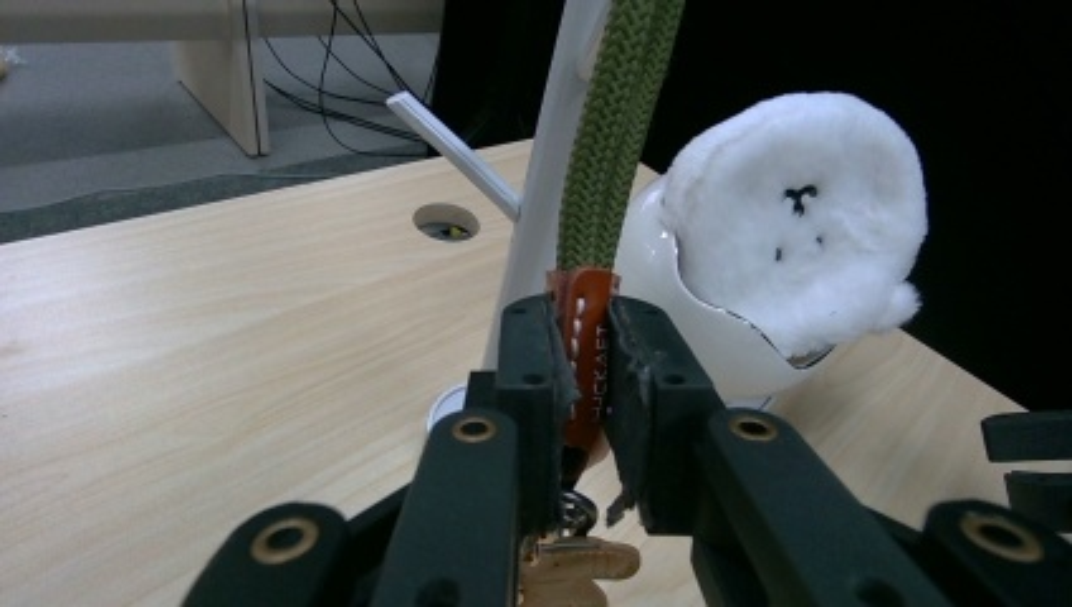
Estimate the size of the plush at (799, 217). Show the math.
Physical size ≈ 12.3 cm
Edge pixels: (765, 103), (837, 342)
Apparent size = √((837 - 765)² + (342 - 103)²) = 250 px
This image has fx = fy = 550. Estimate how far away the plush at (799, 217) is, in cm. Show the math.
Distance = focal length · physical size / apparent size = 550 · 12.3 / 250 = 27.1 cm
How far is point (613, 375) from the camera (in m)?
0.09
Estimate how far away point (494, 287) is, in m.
0.36
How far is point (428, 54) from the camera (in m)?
1.96
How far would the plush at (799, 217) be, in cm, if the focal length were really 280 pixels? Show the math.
Distance = focal length · physical size / apparent size = 280 · 12.3 / 250 = 13.8 cm
